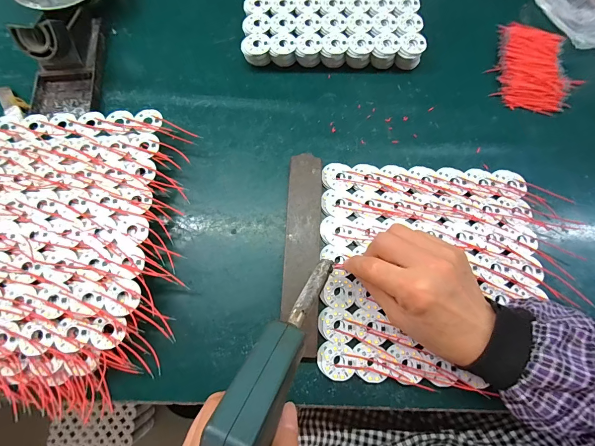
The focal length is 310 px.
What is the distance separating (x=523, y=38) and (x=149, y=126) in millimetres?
459

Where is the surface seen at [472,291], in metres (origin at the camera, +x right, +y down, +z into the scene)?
(0.135, 0.053, 0.242)

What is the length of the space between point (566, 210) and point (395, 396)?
25.8cm

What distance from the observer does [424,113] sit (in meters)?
0.371

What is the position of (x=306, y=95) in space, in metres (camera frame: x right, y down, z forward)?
(0.011, -0.154, 0.378)

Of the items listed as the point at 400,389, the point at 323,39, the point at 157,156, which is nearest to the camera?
the point at 400,389

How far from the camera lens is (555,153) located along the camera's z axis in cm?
36.1

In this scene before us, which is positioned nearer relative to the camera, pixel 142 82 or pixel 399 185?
pixel 399 185

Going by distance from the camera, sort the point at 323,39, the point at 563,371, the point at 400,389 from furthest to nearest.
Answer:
1. the point at 323,39
2. the point at 400,389
3. the point at 563,371

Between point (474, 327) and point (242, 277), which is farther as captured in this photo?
point (242, 277)

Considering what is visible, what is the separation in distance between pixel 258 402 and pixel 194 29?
0.435 metres

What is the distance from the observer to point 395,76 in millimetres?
387

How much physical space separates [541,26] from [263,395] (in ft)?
1.828

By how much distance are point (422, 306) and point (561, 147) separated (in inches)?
11.77

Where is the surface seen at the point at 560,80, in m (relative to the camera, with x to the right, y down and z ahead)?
(0.312, -0.169, 0.371)

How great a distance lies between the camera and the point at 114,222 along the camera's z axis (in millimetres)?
297

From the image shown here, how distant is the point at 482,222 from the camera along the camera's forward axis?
1.061 ft

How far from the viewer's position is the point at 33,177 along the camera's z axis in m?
0.313

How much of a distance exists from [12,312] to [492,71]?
0.570 m

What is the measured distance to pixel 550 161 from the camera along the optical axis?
0.357m

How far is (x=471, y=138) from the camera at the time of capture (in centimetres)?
36.3

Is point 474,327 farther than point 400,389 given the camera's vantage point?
No

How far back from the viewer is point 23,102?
368 millimetres
